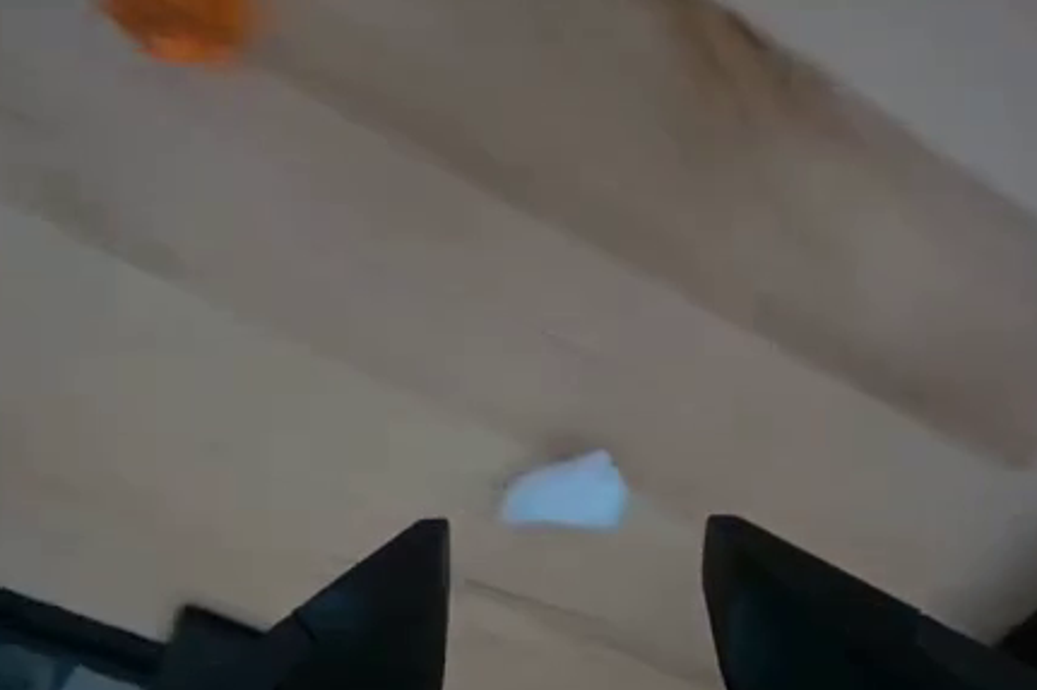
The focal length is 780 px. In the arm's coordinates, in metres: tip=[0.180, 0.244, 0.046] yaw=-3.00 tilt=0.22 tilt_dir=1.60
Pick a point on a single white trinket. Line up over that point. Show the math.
Single white trinket: at (564, 489)
Spot straight below the gripper: (568, 349)
Error right in the picture: about 0.000 m
Error up in the picture: about -0.033 m
Picture right, in the arm's axes = (cos(yaw), sin(yaw)) = (cos(-3.00), sin(-3.00)) = (-0.990, -0.141)
Picture up, in the arm's axes = (-sin(yaw), cos(yaw)) = (0.141, -0.990)
Move = error right * picture right + error up * picture up = 0.000 * (-0.990, -0.141) + (-0.033) * (0.141, -0.990) = (-0.005, 0.033) m
Goal = tip + move = (0.180, 0.244) + (-0.005, 0.033) = (0.175, 0.277) m
Length of the move = sqrt((-0.005)^2 + 0.033^2) = 0.033 m
Already lined up (within 0.02 m)? 0.033 >= 0.02, so no
